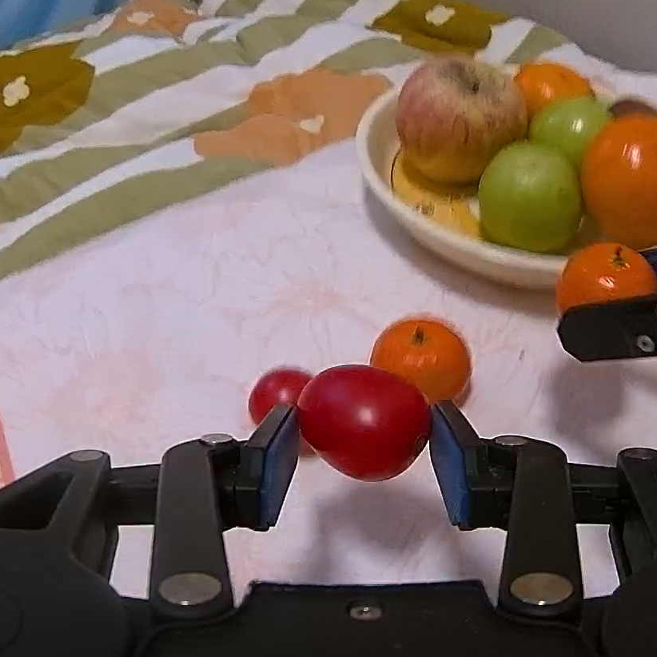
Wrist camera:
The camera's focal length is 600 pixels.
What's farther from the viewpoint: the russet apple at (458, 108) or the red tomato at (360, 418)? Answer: The russet apple
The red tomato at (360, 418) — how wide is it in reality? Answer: 1.3 in
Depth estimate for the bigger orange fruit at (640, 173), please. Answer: 9.5 in
